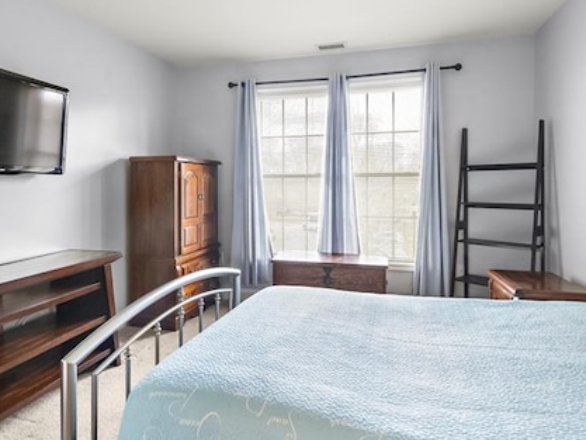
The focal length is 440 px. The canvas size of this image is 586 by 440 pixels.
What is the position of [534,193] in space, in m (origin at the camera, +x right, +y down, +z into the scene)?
(1.99, -0.22, 3.69)

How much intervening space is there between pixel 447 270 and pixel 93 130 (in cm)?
327

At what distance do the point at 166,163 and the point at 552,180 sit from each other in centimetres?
316

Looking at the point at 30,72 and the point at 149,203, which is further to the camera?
the point at 149,203

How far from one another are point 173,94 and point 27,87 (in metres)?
2.13

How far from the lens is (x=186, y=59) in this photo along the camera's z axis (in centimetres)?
443

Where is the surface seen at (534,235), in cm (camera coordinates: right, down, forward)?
(188, 12, 349)

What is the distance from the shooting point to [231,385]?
1.16 meters

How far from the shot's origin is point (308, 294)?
7.10 ft

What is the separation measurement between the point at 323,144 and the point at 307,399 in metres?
3.50

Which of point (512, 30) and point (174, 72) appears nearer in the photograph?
point (512, 30)

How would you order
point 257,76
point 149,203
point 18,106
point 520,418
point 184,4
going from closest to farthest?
point 520,418
point 18,106
point 184,4
point 149,203
point 257,76

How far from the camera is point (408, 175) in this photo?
166 inches

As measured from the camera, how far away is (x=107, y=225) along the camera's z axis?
367 centimetres

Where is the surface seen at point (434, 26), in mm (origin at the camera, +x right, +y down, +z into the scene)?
(1150, -1579, 3637)

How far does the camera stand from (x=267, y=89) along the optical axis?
14.5 ft

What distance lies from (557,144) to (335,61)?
205 centimetres

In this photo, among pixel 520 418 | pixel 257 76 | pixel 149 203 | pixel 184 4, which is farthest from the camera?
pixel 257 76

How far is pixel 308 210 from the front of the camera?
447 cm

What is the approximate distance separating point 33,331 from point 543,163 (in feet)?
13.0

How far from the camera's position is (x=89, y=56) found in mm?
3413

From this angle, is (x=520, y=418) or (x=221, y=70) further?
(x=221, y=70)

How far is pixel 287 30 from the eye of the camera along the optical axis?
3667 millimetres
